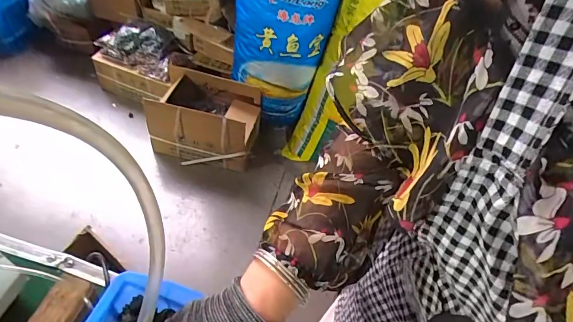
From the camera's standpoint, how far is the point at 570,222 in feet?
0.52

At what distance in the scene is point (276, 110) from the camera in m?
1.53

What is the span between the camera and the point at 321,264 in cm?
31.3

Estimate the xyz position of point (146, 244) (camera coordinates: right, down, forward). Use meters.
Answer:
(-0.461, 0.276, 1.265)

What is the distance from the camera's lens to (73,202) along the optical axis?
5.104 ft

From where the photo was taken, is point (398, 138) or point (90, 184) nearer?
point (398, 138)

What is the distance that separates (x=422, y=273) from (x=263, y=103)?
48.17 inches

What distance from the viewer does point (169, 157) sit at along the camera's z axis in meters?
1.52

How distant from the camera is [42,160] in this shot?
4.908 ft

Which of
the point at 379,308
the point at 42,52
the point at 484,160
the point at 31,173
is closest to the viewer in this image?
the point at 484,160

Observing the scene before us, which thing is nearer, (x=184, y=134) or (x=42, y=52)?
(x=184, y=134)

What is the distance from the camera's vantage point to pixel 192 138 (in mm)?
1400

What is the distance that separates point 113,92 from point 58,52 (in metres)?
0.59

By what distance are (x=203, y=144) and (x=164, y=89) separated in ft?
1.22

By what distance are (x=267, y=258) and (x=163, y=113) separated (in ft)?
3.73

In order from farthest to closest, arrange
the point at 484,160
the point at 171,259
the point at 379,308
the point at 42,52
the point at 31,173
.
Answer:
the point at 42,52
the point at 31,173
the point at 171,259
the point at 379,308
the point at 484,160

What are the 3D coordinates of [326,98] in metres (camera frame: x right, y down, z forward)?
(0.143, -0.223, 1.375)

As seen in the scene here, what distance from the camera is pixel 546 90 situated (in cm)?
17.1

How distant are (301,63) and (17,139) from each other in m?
1.11

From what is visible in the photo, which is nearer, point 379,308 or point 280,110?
point 379,308

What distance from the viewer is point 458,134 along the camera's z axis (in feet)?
0.66

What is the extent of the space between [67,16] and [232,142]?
1.13m

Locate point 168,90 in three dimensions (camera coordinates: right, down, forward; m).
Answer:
(-0.487, -0.289, 1.584)
